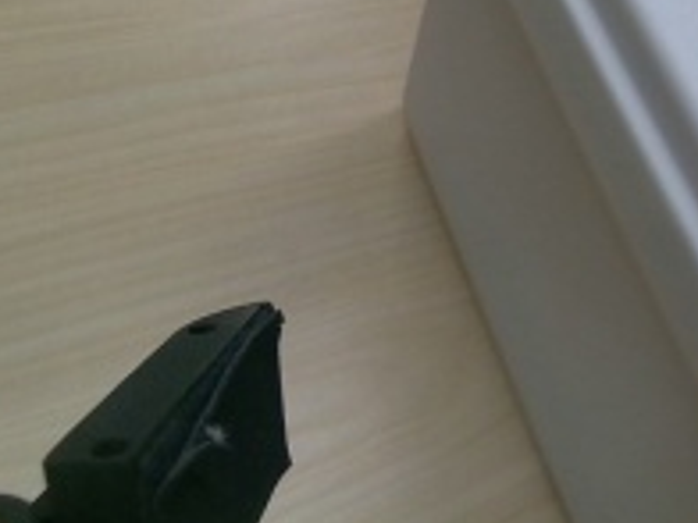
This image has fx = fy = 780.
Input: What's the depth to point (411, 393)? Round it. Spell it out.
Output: Twenty-five centimetres.
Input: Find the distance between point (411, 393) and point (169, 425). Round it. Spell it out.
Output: Eighteen centimetres.
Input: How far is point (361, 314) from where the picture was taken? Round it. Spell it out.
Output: Twenty-six centimetres.
